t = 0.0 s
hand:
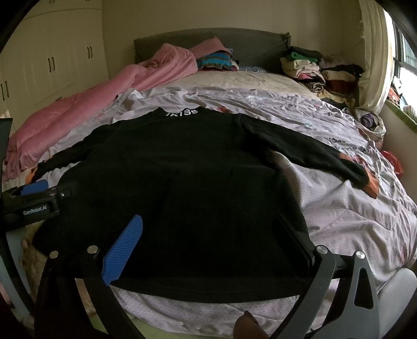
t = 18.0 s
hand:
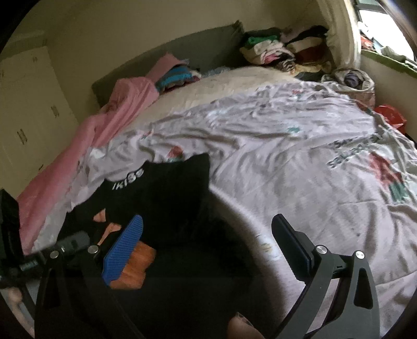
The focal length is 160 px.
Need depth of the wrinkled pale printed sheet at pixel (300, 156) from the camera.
Roughly 0.246 m.
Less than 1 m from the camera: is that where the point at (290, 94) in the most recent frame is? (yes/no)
Yes
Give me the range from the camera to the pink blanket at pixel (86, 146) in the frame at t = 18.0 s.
Looks like 0.697 m.
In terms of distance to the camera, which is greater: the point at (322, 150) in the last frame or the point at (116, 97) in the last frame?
The point at (116, 97) in the last frame is more distant.
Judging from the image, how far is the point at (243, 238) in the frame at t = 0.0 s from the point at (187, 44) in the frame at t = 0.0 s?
It's about 2.291 m.
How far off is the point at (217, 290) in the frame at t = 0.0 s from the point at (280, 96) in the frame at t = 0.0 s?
My estimate is 0.766 m.
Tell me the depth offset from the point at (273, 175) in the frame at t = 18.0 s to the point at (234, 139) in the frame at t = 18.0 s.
Roughly 0.105 m farther from the camera.
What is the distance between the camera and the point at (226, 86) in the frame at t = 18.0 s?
Roughly 0.867 m from the viewpoint.
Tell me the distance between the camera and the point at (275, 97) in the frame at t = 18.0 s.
It's roughly 0.481 m from the lens.
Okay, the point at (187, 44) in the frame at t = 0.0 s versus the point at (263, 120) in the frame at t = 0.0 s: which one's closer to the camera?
Closer: the point at (263, 120) in the frame at t = 0.0 s
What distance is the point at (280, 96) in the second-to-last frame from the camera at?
0.636 m.
